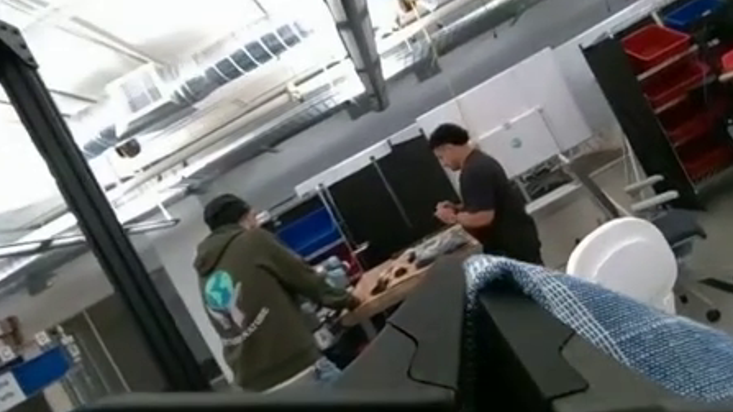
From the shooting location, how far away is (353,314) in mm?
2709

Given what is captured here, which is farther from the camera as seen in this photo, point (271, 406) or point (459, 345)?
point (459, 345)

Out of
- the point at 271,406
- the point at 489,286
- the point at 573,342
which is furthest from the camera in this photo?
the point at 489,286

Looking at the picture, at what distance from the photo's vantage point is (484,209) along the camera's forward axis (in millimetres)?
2749

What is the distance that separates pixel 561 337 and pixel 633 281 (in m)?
1.853

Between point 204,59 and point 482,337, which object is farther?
point 204,59

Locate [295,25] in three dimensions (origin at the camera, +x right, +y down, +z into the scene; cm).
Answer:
(-50.4, -130.5, 386.6)

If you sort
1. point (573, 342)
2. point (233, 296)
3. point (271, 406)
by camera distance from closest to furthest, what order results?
point (271, 406) → point (573, 342) → point (233, 296)

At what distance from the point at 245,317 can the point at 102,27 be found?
2.191 metres

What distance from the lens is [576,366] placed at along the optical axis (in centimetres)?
6.3

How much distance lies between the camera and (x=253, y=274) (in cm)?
223.7

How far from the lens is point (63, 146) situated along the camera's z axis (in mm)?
685

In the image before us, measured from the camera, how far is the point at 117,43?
3.504 meters

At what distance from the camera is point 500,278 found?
0.302 feet

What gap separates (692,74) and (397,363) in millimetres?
5010

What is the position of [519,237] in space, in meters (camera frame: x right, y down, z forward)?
(0.812, 0.166, 2.771)

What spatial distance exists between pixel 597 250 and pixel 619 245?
0.071 metres

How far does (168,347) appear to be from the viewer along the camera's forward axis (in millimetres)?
679

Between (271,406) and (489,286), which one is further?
(489,286)

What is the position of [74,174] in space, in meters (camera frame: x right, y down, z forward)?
(-0.357, -0.039, 0.682)

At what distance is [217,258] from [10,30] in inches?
63.44

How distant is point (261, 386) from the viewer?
2211 millimetres

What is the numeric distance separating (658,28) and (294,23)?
2996 mm
